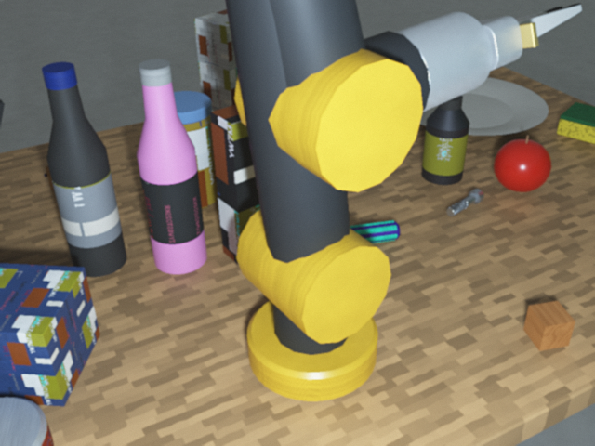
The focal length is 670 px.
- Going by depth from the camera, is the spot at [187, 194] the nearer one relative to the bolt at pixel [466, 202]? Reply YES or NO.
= YES.
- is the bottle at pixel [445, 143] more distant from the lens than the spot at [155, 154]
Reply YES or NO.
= YES.
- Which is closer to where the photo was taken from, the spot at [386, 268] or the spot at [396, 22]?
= spot at [386, 268]
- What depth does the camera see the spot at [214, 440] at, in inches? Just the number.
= 21.9
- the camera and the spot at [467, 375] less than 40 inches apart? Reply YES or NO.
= YES.
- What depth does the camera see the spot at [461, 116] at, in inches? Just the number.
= 34.0
